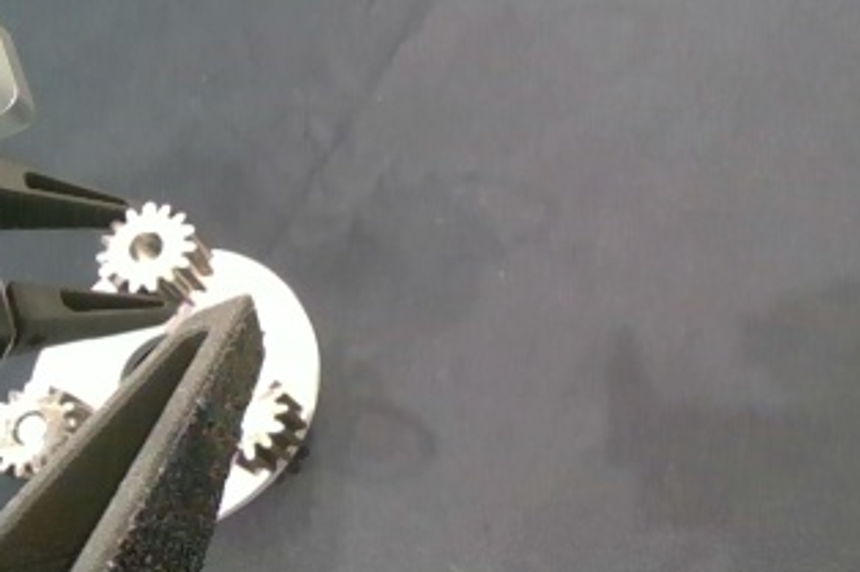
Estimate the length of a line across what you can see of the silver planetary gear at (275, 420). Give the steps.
Real span ~ 3.8 cm
Edges: (266, 471), (281, 388)
Span in the image = sqrt((281 - 266)**2 + (471 - 388)**2) = 84 px
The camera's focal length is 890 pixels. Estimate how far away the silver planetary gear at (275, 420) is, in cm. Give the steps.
Distance from the camera = focal length * real span / span in the image = 890 * 3.8 / 84 = 40.3 cm
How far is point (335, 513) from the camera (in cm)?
39.1
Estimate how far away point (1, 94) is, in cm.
25.2
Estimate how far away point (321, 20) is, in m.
0.49
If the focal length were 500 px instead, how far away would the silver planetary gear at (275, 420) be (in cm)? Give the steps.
Distance from the camera = focal length * real span / span in the image = 500 * 3.8 / 84 = 22.6 cm
